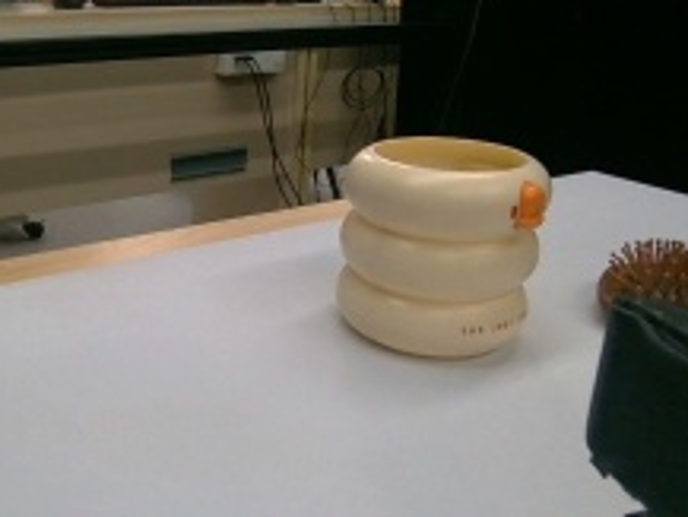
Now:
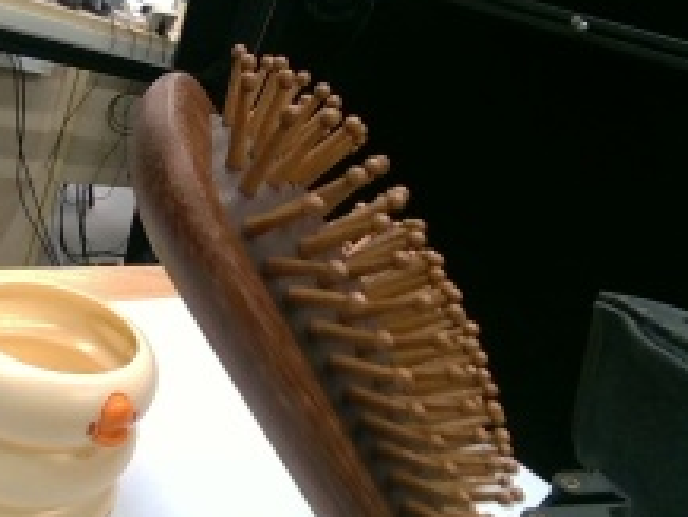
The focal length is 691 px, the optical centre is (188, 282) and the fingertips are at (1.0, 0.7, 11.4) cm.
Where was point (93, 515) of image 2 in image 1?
[518, 307]
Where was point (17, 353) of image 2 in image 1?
[432, 165]
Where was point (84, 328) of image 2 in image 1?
[473, 151]
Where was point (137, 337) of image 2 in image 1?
[520, 155]
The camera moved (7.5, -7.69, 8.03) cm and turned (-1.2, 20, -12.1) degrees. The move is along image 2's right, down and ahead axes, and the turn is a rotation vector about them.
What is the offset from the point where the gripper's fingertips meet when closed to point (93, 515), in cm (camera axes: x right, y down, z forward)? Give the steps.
Same point in image 1: (518, 307)
Lens distortion: small
Corrected for the turn = (518, 307) rotated by (1.2, -20, 12.1) degrees = (247, 329)
Shift in y = 329 - 515 = -186 px
Pixels from centre = 329 - 282 = 47 px
Depth = (focal length * move down - pixels from centre * move ahead) / shift = (691 * (-7.69) - 47 * 8.03) / (-186) = (-5313.79 - 377.41) / (-186) = -5691.2 / (-186) = 30.6 cm
Right of the camera = (x - centre x) * depth / focal length = (93 - 188) * 30.6 / 691 = -4.2 cm
Down from the camera = (y - centre y) * depth / focal length = (515 - 282) * 30.6 / 691 = 10.3 cm
Offset = (right, down, depth) - fingertips = (-4.2, 10.3, 30.6) - (1.0, 0.7, 11.4) = (-5.2, 9.6, 19.2) cm
Would the fingertips close on that exact spot? no
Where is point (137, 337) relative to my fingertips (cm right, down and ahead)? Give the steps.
Same point in image 1: (520, 155)
Lens distortion: small
Corrected for the turn = (520, 155) rotated by (1.2, -20, 12.1) degrees = (277, 195)
Shift in y = 195 - 337 = -142 px
Pixels from centre = 195 - 282 = -87 px
Depth = (focal length * move down - pixels from centre * move ahead) / shift = (691 * (-7.69) - (-87) * 8.03) / (-142) = (-5313.79 - (-698.61)) / (-142) = -4615.18 / (-142) = 32.5 cm
Right of the camera = (x - centre x) * depth / focal length = (137 - 188) * 32.5 / 691 = -2.4 cm
Down from the camera = (y - centre y) * depth / focal length = (337 - 282) * 32.5 / 691 = 2.6 cm
Offset = (right, down, depth) - fingertips = (-2.4, 2.6, 32.5) - (1.0, 0.7, 11.4) = (-3.4, 1.9, 21.1) cm
Would the fingertips close on that exact spot? no
